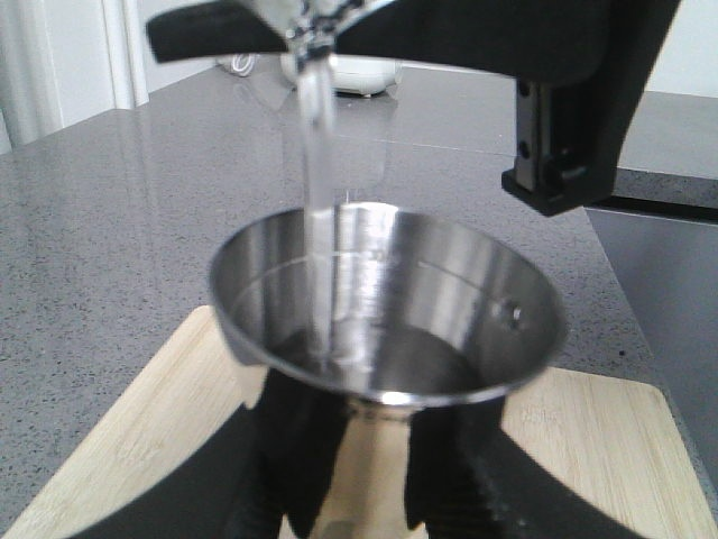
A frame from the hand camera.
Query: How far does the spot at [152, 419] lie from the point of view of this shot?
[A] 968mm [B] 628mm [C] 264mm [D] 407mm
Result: [C]
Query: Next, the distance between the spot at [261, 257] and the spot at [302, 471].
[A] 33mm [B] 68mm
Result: [A]
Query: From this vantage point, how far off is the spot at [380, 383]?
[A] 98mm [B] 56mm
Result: [A]
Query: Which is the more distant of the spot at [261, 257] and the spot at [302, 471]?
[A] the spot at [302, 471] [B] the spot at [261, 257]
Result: [B]
